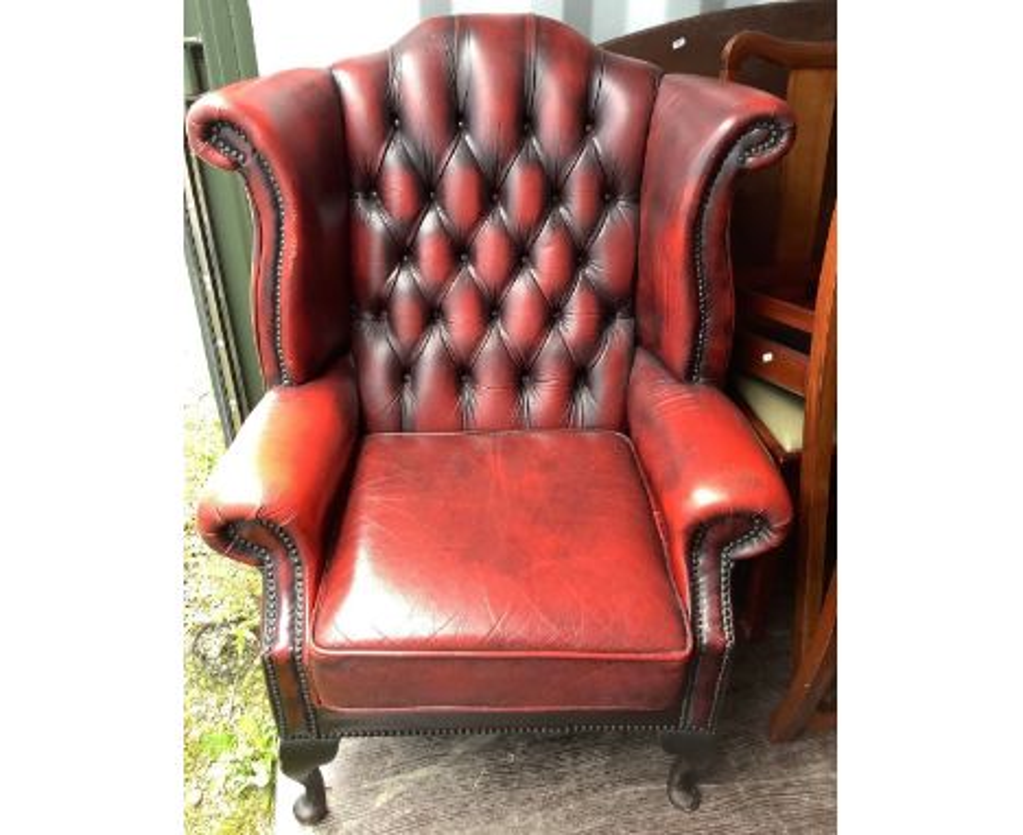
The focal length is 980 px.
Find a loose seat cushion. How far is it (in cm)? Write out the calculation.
Pixel: (497, 580)
Edges: (322, 584), (667, 580)
Apparent size = √((667 − 322)² + (584 − 580)²) = 345 px
Physical size ≈ 44.9 cm
Depth = focal length × physical size ÷ apparent size = 980 × 44.9 ÷ 345 = 127.5 cm
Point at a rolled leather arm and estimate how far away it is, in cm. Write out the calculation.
Pixel: (702, 510)
Edges: (689, 383), (711, 728)
Apparent size = √((711 − 689)² + (728 − 383)²) = 346 px
Physical size ≈ 45.3 cm
Depth = focal length × physical size ÷ apparent size = 980 × 45.3 ÷ 346 = 128.3 cm
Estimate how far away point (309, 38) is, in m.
1.704
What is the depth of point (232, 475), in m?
1.242
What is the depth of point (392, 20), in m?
1.707
